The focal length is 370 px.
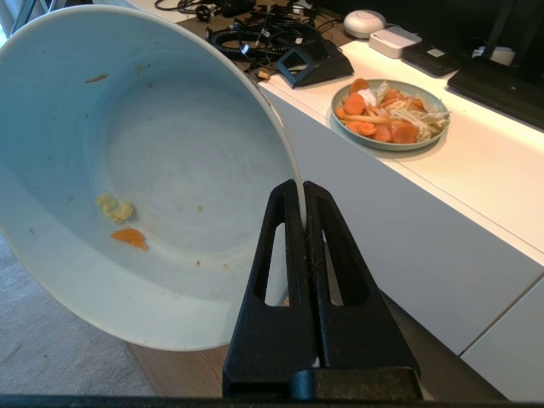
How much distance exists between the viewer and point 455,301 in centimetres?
60.0

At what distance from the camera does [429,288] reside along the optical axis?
640mm

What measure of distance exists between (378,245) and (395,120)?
238 mm

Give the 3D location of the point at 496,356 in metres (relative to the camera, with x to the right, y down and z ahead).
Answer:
(0.366, 0.248, 0.590)

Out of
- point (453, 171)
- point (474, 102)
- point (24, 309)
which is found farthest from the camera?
point (24, 309)

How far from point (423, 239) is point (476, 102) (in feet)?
0.967

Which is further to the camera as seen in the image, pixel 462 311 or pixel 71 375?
pixel 71 375

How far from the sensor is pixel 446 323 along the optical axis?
64.8 cm

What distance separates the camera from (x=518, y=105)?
0.647 metres

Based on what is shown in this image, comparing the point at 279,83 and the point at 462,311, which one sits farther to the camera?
the point at 279,83

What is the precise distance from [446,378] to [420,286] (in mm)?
250

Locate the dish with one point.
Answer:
[133,170]

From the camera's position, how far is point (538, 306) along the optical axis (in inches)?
18.92

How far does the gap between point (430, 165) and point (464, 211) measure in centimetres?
9.6

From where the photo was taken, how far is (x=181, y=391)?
74.6 cm

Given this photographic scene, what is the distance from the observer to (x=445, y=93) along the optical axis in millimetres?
703

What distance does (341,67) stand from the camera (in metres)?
0.728

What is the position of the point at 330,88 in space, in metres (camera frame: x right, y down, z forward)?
(0.115, -0.228, 0.722)
